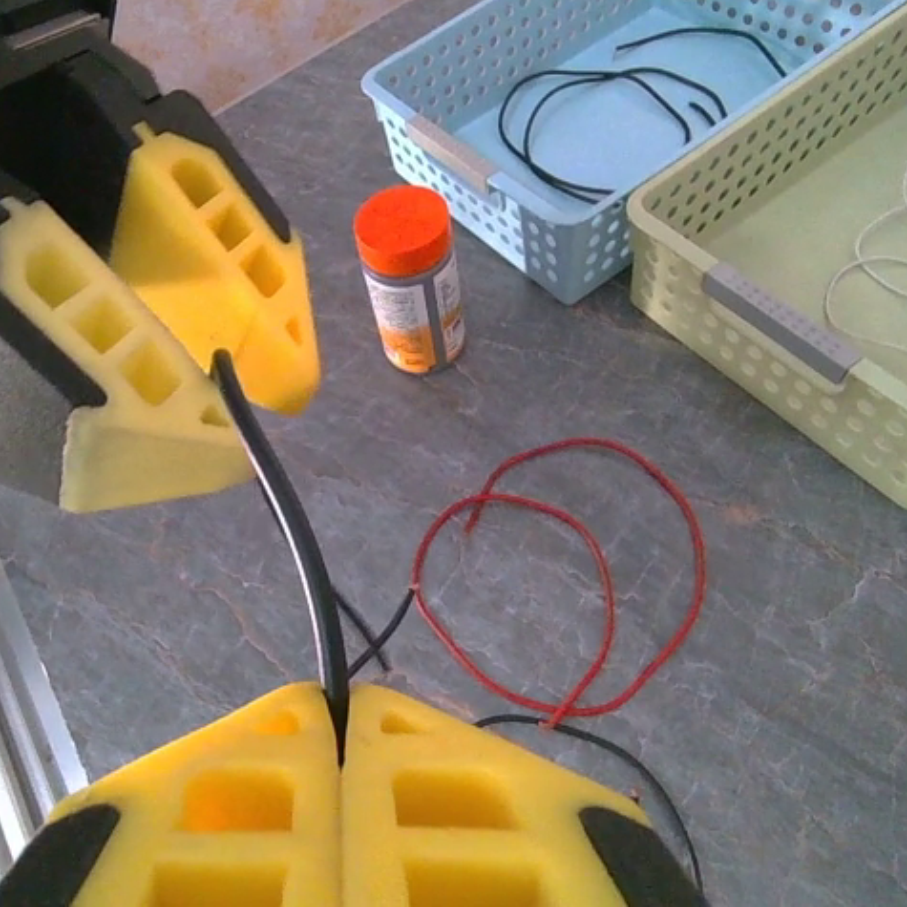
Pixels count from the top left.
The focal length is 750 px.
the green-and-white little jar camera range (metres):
Not in frame.
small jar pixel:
(407, 277)
